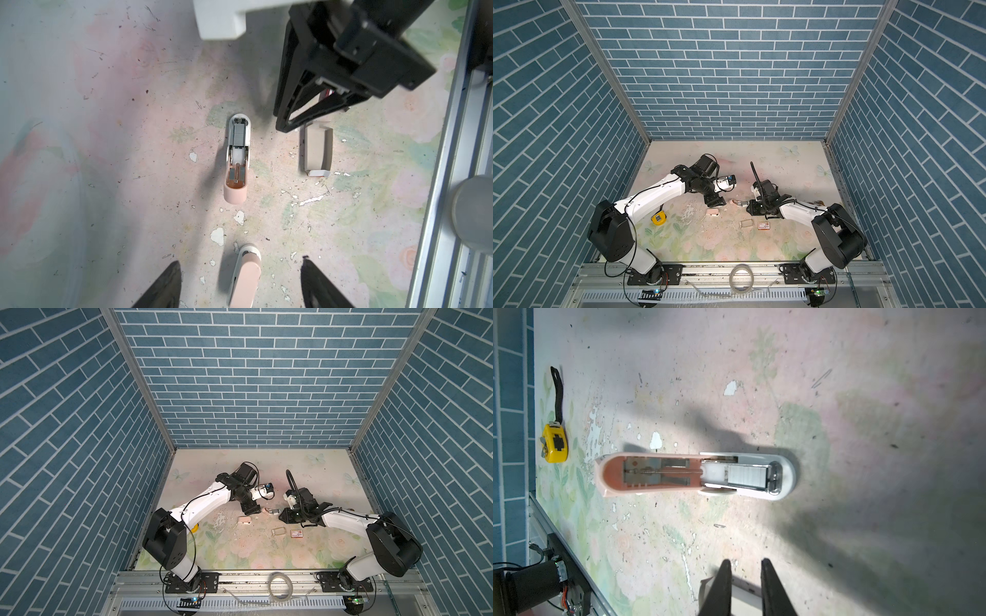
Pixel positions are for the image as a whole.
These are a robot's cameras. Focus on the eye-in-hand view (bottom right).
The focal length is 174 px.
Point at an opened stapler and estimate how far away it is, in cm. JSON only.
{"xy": [696, 474], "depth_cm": 11.7}
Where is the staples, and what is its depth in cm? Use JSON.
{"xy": [747, 474], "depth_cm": 10.9}
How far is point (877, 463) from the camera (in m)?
0.089
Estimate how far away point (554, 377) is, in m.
0.302
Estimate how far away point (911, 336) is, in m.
0.081
